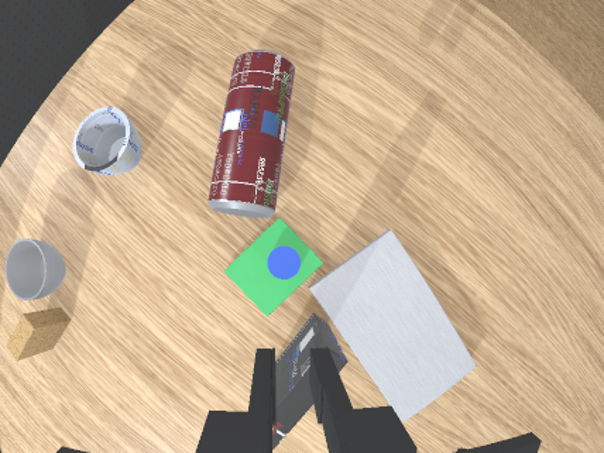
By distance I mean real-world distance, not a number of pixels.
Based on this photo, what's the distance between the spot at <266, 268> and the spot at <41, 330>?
8 in
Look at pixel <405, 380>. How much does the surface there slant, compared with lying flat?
0 degrees
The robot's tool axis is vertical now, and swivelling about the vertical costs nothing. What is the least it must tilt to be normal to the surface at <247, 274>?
0 degrees
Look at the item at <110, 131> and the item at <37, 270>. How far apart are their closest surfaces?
3 in
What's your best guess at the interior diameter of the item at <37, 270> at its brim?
2 in
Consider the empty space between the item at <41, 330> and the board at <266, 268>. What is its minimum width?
7 in
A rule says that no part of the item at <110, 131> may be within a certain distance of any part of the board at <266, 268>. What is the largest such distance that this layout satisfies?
5 in
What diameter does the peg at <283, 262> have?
1 in
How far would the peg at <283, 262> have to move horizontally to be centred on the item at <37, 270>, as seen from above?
9 in
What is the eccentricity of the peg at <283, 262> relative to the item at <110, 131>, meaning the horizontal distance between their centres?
7 in
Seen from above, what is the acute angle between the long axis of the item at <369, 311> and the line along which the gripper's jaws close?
55 degrees
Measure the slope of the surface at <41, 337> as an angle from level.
90 degrees
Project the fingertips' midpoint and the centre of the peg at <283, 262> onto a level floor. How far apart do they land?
2 in
